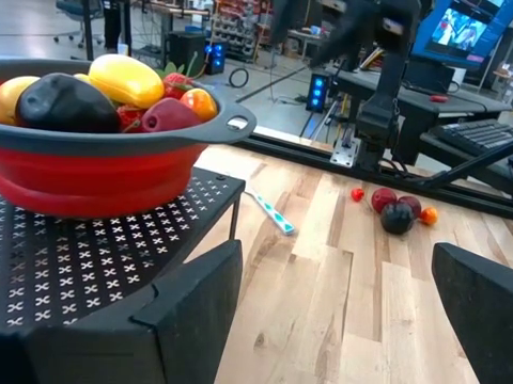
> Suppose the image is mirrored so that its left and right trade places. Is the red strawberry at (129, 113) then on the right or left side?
Right
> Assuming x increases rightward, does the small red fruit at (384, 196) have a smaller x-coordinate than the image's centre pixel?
No
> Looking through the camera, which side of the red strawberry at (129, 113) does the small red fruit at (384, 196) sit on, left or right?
Right
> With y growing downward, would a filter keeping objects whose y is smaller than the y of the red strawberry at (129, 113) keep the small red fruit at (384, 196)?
No
